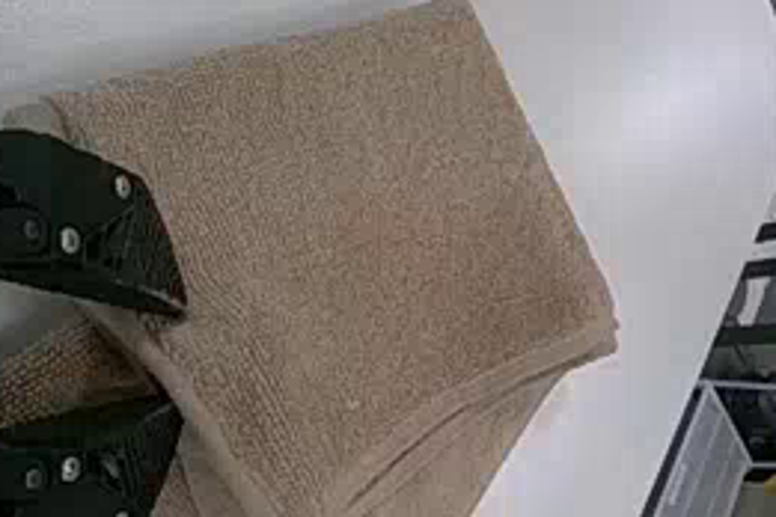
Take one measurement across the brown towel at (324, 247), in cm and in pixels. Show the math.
True span ≈ 16.1 cm
Edges: (229, 52), (429, 461)
Span in pixels = sqrt((429 - 229)^2 + (461 - 52)^2) = 455 px
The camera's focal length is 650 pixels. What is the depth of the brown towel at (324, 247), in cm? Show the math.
Depth = focal length * true span / span in pixels = 650 * 16.1 / 455 = 23.0 cm
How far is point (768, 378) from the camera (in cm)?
233.4
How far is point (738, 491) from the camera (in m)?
2.11
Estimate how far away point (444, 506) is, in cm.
26.8
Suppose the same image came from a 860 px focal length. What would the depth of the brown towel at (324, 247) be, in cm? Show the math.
Depth = focal length * true span / span in pixels = 860 * 16.1 / 455 = 30.4 cm
